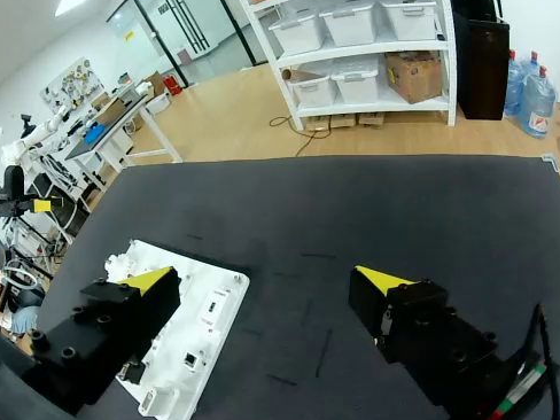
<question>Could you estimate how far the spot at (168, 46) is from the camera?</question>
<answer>About 281.5 cm.</answer>
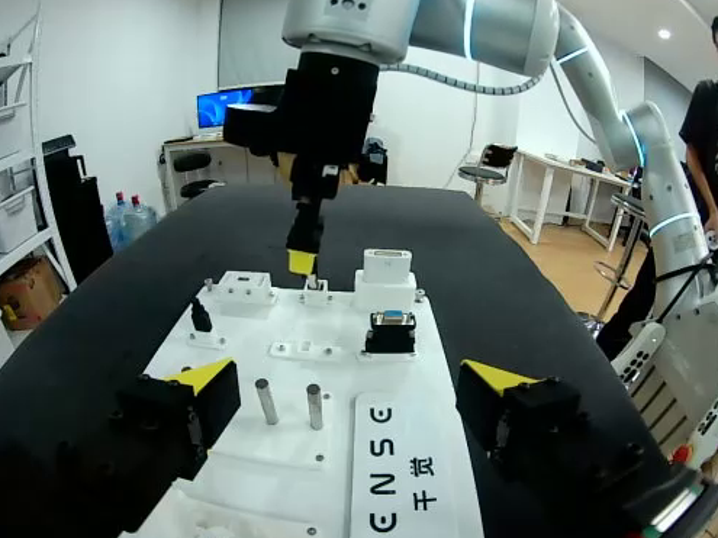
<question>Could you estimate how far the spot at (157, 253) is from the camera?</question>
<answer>About 40.2 cm.</answer>
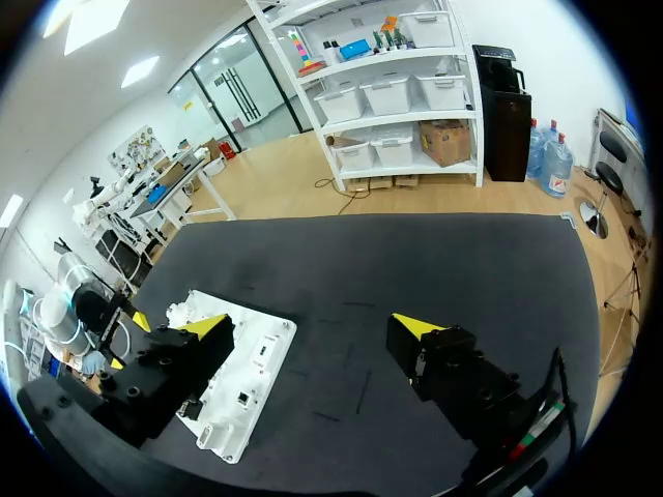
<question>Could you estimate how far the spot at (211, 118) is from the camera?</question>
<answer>About 311.7 cm.</answer>
